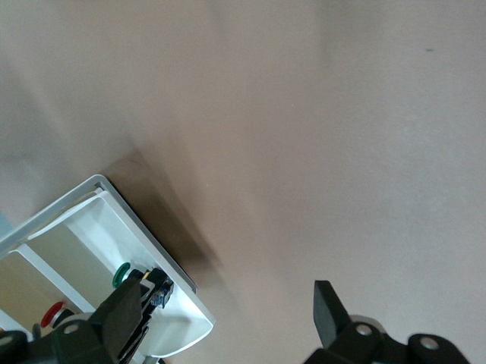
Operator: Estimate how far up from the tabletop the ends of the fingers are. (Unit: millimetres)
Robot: 201
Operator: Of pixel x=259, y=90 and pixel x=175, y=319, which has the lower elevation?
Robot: pixel x=259, y=90
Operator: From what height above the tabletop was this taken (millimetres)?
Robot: 290
